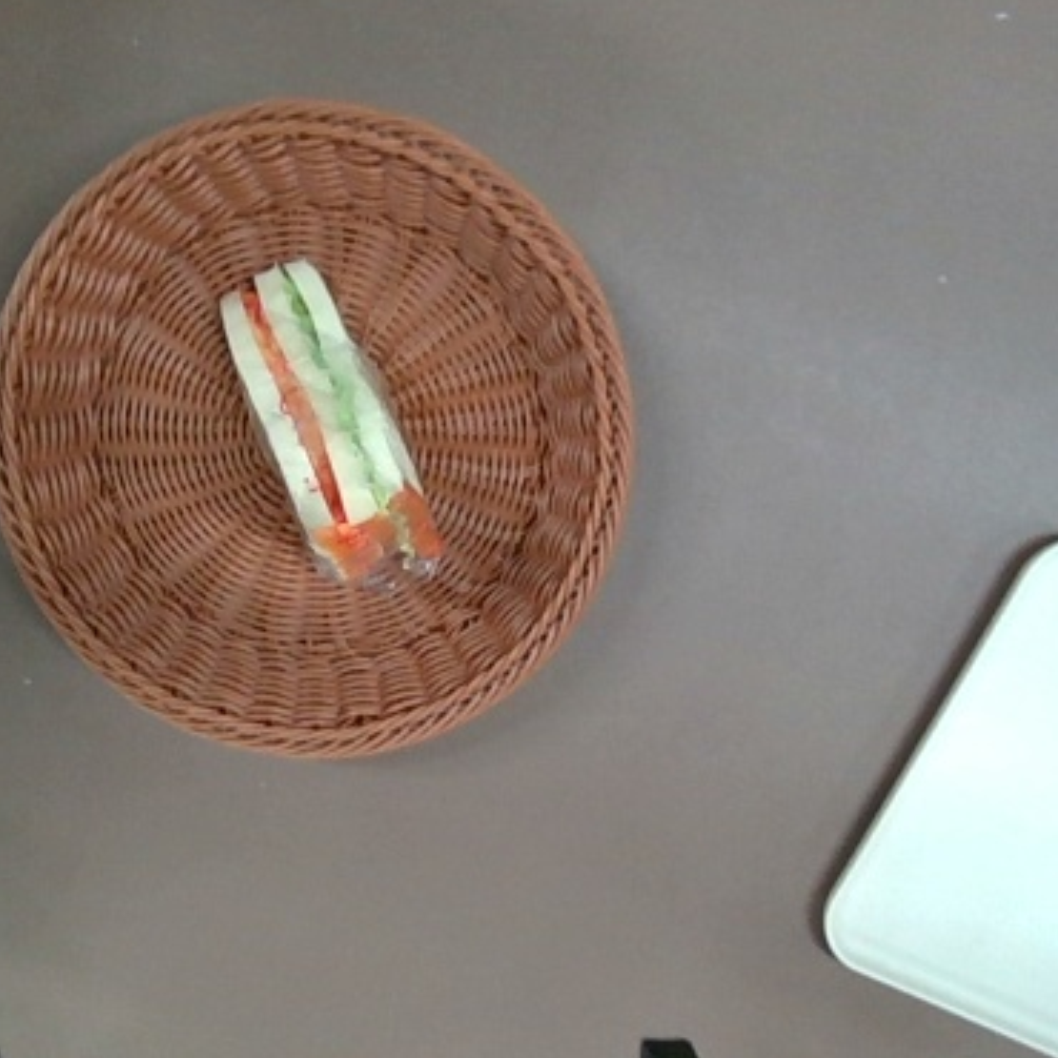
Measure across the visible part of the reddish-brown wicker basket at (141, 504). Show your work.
Physical size ≈ 28.9 cm
Edges: (308, 104), (308, 753)
Size in pixels = 753 − 104 = 649 px
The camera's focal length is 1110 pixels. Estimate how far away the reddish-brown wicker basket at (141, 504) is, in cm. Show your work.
Distance = focal length × physical size ÷ size in pixels = 1110 × 28.9 ÷ 649 = 49.4 cm
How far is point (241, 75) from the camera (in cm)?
51.5
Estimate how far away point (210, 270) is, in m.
0.52
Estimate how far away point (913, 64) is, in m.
0.52
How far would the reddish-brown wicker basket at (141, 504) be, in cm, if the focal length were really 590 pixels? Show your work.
Distance = focal length × physical size ÷ size in pixels = 590 × 28.9 ÷ 649 = 26.3 cm
